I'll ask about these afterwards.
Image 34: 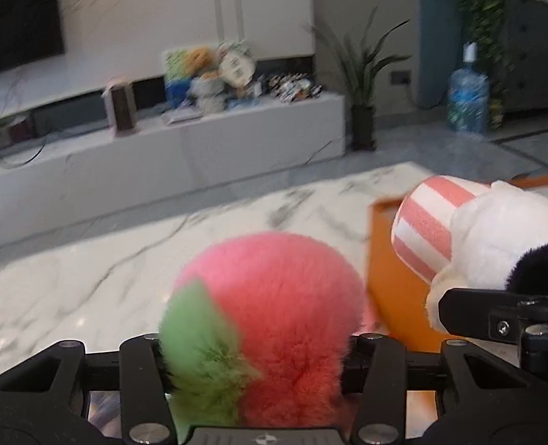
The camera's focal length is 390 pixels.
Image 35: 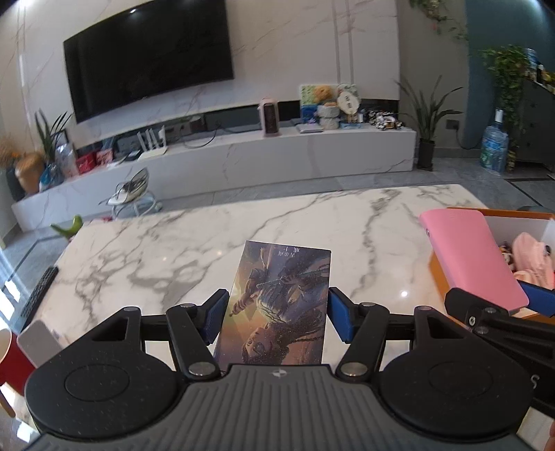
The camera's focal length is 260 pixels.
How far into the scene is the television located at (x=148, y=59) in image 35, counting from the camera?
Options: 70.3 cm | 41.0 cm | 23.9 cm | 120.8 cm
120.8 cm
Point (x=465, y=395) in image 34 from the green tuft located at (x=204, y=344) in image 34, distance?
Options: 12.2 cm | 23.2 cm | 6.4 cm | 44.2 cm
6.4 cm
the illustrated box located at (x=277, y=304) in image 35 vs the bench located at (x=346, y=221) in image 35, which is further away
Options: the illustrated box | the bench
the bench
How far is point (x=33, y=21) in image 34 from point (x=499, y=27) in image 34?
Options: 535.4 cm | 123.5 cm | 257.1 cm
257.1 cm
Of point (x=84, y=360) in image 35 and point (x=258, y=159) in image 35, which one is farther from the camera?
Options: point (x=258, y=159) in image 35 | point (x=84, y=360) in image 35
point (x=258, y=159) in image 35
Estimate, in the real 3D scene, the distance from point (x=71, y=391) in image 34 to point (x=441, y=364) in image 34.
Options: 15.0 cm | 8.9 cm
8.9 cm
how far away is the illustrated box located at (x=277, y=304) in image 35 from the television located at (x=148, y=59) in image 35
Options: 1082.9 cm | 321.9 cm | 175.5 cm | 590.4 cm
175.5 cm
